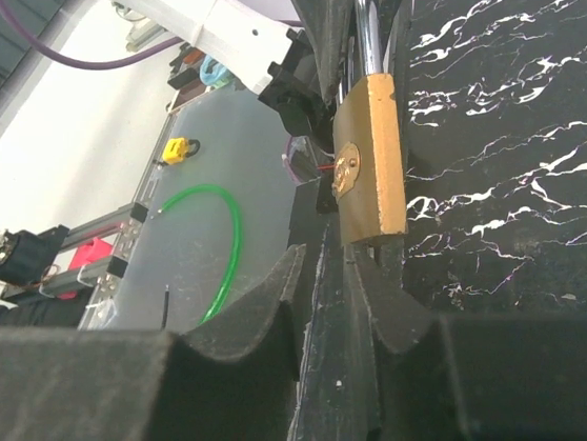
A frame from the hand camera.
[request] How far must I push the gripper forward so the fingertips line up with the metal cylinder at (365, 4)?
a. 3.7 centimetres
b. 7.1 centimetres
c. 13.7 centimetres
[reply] b.
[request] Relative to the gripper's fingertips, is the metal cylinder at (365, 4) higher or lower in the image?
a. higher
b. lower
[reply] a.
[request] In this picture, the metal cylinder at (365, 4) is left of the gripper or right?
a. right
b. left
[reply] a.
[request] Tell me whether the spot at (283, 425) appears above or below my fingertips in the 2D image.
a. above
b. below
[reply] b.
